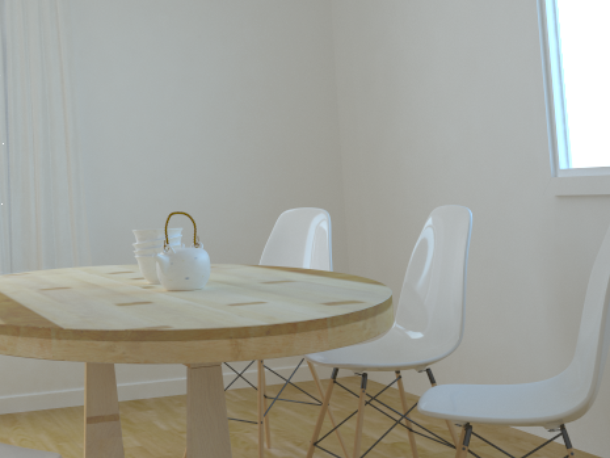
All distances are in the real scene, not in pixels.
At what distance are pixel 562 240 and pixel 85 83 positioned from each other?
96.7 inches

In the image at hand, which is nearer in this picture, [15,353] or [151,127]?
[15,353]

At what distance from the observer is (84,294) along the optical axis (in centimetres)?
317

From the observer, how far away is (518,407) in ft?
9.35

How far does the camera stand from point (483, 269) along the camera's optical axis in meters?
4.86

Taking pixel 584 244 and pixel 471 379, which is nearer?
pixel 584 244

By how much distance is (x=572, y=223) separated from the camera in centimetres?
426

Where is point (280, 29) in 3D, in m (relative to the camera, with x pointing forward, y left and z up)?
(5.94, 0.12, 1.03)

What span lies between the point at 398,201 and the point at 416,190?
0.65ft

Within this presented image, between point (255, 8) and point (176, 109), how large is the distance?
0.68m

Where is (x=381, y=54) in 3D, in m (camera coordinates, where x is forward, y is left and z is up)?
(5.55, -0.36, 0.83)

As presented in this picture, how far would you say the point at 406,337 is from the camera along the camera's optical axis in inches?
149

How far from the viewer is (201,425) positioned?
108 inches

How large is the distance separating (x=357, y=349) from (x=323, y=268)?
1.95 feet

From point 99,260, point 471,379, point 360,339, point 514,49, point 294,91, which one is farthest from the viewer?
point 294,91

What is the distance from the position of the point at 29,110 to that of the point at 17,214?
493 mm

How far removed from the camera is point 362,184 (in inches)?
231

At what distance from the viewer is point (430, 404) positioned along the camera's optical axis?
9.22 ft

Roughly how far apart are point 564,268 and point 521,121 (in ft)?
1.90

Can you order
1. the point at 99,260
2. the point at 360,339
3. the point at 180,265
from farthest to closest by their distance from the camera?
the point at 99,260, the point at 180,265, the point at 360,339

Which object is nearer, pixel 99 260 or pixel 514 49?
pixel 514 49

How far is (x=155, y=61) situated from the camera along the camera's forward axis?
5.70m

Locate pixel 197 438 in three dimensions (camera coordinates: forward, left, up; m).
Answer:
(2.75, 0.25, -0.48)
